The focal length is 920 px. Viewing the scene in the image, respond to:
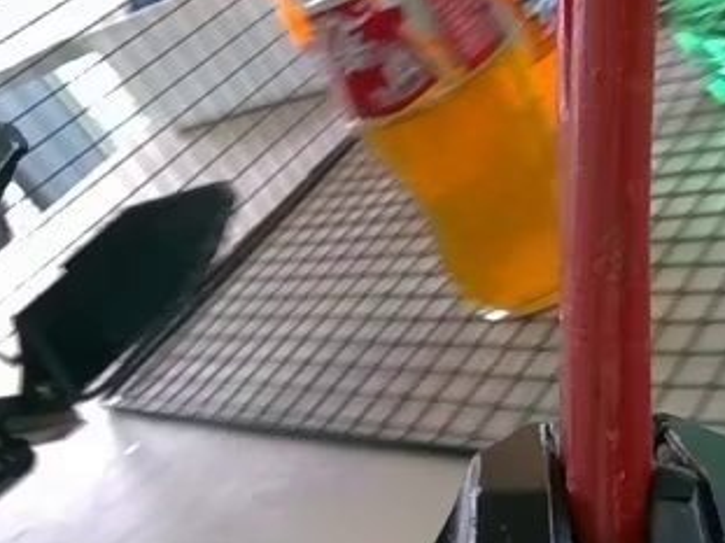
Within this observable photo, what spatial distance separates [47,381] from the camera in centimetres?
25.0

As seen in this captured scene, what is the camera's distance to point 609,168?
0.243 feet

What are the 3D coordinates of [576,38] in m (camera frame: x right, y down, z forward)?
(0.017, -0.019, 0.075)

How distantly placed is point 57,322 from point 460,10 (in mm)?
134

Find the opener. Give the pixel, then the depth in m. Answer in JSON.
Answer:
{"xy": [604, 157], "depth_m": 0.074}

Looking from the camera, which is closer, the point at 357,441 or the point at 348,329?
the point at 357,441

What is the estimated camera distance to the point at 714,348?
0.228 m

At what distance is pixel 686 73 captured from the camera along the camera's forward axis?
1.171 feet

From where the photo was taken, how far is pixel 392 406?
0.950 feet

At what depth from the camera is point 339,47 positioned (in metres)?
0.260

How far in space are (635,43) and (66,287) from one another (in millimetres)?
206

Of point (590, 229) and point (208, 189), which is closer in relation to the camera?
point (590, 229)

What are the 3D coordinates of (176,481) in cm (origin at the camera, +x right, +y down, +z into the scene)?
(-6.5, 7.4, 33.2)

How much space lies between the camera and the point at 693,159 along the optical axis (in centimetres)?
30.7

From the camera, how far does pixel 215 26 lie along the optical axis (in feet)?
2.007

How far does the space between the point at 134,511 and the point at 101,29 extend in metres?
0.434

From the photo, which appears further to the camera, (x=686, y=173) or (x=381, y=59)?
(x=686, y=173)
